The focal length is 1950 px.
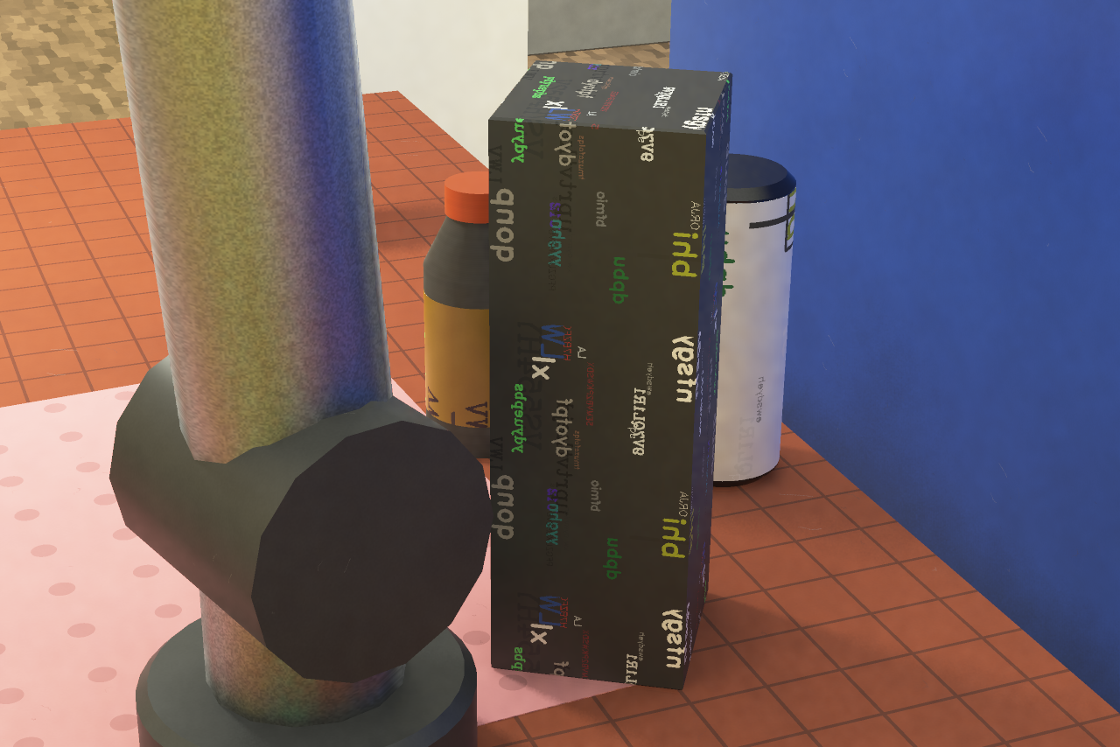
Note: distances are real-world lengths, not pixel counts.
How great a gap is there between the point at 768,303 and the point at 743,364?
2.7 centimetres

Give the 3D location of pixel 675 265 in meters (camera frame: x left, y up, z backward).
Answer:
(-0.037, 0.035, -0.624)

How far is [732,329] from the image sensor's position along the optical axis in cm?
79.7

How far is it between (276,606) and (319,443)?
0.160 ft

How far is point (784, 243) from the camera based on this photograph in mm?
794

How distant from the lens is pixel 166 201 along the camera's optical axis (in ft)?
1.770

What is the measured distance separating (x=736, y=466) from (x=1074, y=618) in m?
0.342

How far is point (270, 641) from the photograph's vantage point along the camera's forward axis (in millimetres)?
563

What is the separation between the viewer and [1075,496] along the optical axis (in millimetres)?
1058

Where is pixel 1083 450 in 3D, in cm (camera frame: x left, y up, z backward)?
(-28.0, -4.1, -104.6)

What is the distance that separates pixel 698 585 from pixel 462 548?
14.3cm

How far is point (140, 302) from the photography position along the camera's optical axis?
3.329 ft

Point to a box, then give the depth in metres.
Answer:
(605, 366), 0.644 metres

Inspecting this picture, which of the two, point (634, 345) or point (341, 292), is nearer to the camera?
point (341, 292)

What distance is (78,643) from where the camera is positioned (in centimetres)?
71.4

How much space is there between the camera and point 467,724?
2.053 feet

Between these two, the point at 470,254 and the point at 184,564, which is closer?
the point at 184,564
